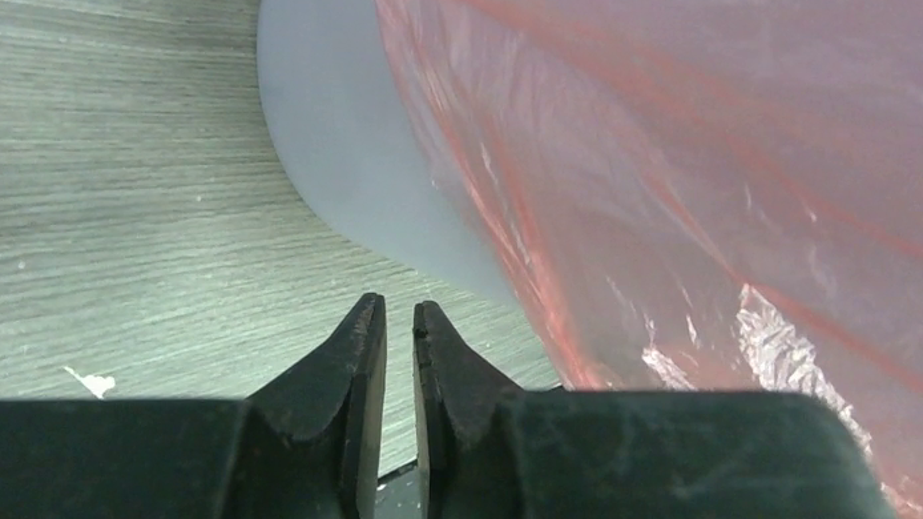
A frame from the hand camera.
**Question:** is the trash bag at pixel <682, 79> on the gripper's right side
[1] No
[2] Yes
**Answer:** [2] Yes

